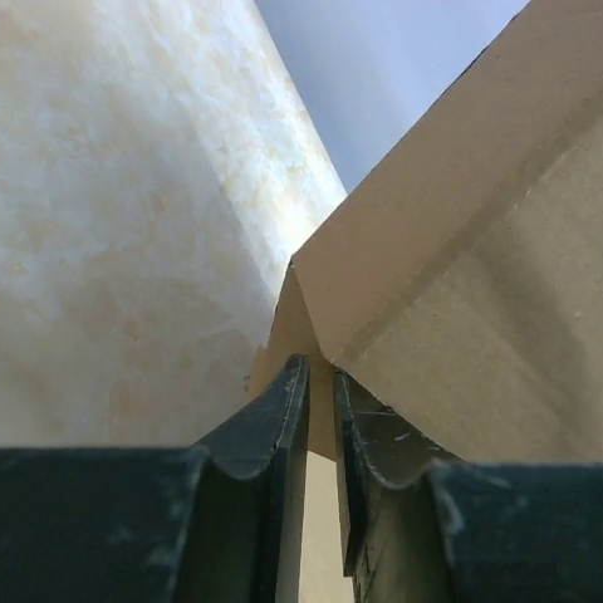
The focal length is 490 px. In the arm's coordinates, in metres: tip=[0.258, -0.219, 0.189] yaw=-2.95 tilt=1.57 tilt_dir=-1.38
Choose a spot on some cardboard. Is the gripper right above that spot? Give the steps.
Cardboard: pixel (509, 282)
Where the gripper would land: (12, 479)
Offset right in the image ≈ -0.013 m (measured parallel to the ground, though from here the point appears right of the landing spot)
Offset up in the image ≈ -0.007 m (measured parallel to the ground, though from here the point appears above the landing spot)
Image right, in the arm's axes = (cos(yaw), sin(yaw)) = (cos(-2.95), sin(-2.95)) = (-0.982, -0.190)
Image up, in the arm's axes = (-sin(yaw), cos(yaw)) = (0.190, -0.982)
Move = offset right · image right + offset up · image up = -0.013 · (-0.982, -0.190) + (-0.007) · (0.190, -0.982) = (0.011, 0.009) m
Goal = tip + move = (0.258, -0.219) + (0.011, 0.009) = (0.269, -0.210) m
Distance to move = √(0.011² + 0.009²) = 0.014 m
Lined up (within 0.02 m)? 0.014 < 0.02, so yes
